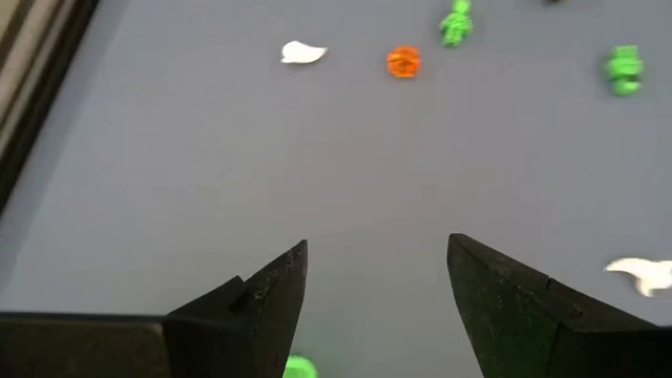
Q1. If this photo were rotated a quarter turn clockwise, would the orange pumpkin end up above or below the white ghost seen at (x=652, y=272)?
A1. above

Q2. A guess about which side of the white ghost the green skeleton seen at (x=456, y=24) is on turned out correct. Which side was guessed, right or left?
A2. left

